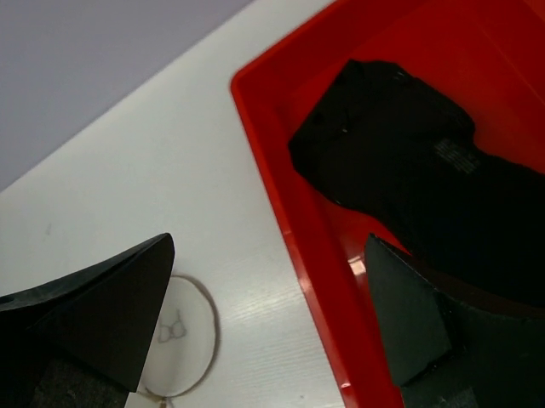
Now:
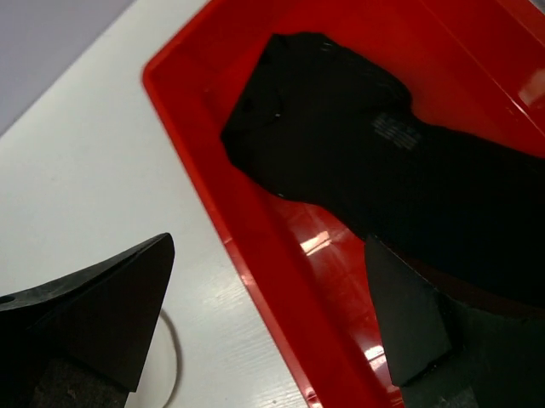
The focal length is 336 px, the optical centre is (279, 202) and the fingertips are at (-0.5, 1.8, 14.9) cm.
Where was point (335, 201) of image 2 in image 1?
[389, 214]
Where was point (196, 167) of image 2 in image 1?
[268, 166]
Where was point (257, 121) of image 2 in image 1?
[325, 134]
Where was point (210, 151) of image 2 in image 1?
[280, 155]
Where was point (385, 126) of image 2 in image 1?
[447, 150]
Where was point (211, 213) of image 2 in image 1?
[276, 208]
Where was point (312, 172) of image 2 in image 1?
[371, 184]
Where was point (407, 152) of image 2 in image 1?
[466, 176]
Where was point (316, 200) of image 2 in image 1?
[370, 211]
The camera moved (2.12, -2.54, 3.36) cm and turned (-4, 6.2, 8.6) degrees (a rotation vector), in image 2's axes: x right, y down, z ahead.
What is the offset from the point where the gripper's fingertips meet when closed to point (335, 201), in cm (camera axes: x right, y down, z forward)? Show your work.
Same point in image 1: (389, 214)
Lens distortion: small
Corrected for the turn = (389, 214) rotated by (4, -6.2, -8.6) degrees = (349, 177)
Shift in y = 177 − 201 = -24 px
Pixels from centre = 177 − 202 = -25 px
Depth = (focal length × move down − pixels from centre × move ahead) / shift = (336 × (-2.54) − (-25) × 3.36) / (-24) = (-853.44 − (-84)) / (-24) = -769.44 / (-24) = 32.1 cm
Right of the camera = (x − centre x) × depth / focal length = (335 − 279) × 32.1 / 336 = 5.4 cm
Down from the camera = (y − centre y) × depth / focal length = (201 − 202) × 32.1 / 336 = -0.1 cm
From the fingertips = (right, down, depth) − fingertips = (5.4, -0.1, 32.1) − (-0.5, 1.8, 14.9) = (5.9, -1.9, 17.2) cm
If I closed now, would that point be between the fingertips? no
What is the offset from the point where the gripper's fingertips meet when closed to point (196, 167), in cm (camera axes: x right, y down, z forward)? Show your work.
Same point in image 1: (268, 166)
Lens distortion: small
Corrected for the turn = (268, 166) rotated by (4, -6.2, -8.6) degrees = (224, 146)
Shift in x = 224 − 196 = 28 px
Pixels from centre = 224 − 279 = -55 px
Depth = (focal length × move right − pixels from centre × move ahead) / shift = (336 × 2.12 − (-55) × 3.36) / 28 = (712.32 − (-184.8)) / 28 = 897.12 / 28 = 32.0 cm
Right of the camera = (x − centre x) × depth / focal length = (196 − 279) × 32.0 / 336 = -7.9 cm
Down from the camera = (y − centre y) × depth / focal length = (167 − 202) × 32.0 / 336 = -3.3 cm
From the fingertips = (right, down, depth) − fingertips = (-7.9, -3.3, 32.0) − (-0.5, 1.8, 14.9) = (-7.4, -5.1, 17.1) cm
If I closed now, would that point be between the fingertips? no
